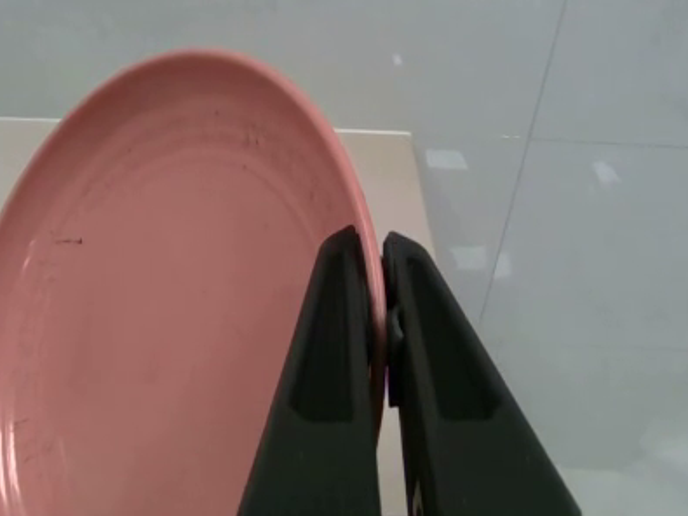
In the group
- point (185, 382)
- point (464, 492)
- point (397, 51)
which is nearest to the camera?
point (464, 492)

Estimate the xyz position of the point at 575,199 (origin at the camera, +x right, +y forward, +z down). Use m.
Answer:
(0.309, 0.765, -0.078)

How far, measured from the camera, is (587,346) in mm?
946

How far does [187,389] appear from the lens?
152 mm

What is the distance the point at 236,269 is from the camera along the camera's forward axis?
148 mm

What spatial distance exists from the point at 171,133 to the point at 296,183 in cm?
4.8

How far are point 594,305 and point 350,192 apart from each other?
869mm

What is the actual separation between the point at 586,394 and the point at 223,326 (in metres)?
1.028

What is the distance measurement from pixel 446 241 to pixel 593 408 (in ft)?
1.644

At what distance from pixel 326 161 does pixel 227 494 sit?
8.4 centimetres

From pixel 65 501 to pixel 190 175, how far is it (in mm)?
101

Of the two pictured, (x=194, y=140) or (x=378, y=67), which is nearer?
(x=194, y=140)

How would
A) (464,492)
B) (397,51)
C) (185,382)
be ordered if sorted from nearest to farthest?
(464,492) < (185,382) < (397,51)

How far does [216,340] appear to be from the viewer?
0.149m

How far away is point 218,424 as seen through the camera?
14.4 centimetres

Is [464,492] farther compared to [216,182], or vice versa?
[216,182]

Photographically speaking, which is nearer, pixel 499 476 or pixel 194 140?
pixel 499 476

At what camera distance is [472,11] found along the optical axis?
625 mm

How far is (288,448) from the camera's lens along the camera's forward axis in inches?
2.83

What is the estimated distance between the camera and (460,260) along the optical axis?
843 mm

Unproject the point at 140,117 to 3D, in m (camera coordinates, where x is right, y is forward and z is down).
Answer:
(-0.059, 0.163, -0.040)

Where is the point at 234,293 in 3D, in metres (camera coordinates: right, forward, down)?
(-0.029, 0.148, 0.009)

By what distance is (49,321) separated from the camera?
175 millimetres
